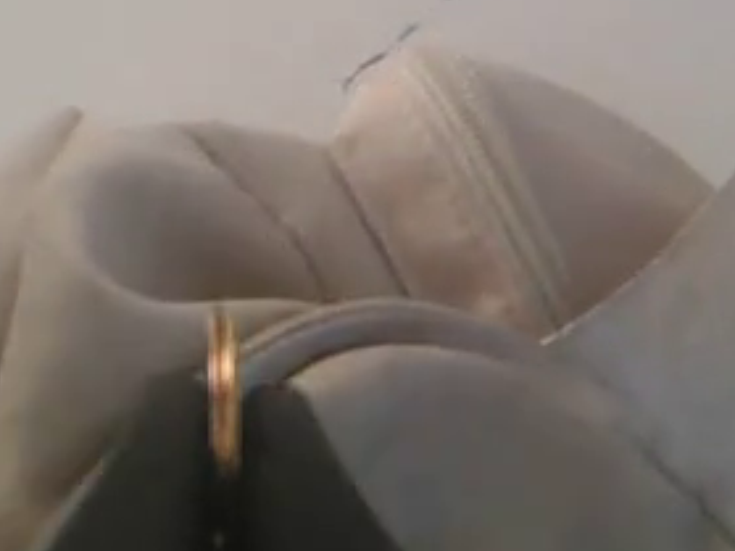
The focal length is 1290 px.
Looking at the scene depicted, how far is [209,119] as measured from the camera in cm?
36.5

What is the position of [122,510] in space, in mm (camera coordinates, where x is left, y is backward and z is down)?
(17, -92, 16)

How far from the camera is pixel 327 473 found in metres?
0.10

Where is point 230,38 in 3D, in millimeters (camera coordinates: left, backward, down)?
(40, -374, -69)

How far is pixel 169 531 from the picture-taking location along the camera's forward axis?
9.1 centimetres

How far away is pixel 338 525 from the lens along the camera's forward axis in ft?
0.31

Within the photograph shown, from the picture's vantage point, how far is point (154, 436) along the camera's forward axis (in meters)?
0.10

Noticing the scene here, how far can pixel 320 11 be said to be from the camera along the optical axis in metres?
0.38

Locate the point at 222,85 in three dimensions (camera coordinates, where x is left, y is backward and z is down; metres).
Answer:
(0.041, -0.369, -0.054)

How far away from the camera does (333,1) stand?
376mm

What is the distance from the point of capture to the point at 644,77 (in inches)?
14.24

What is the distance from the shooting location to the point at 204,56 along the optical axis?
1.221 ft
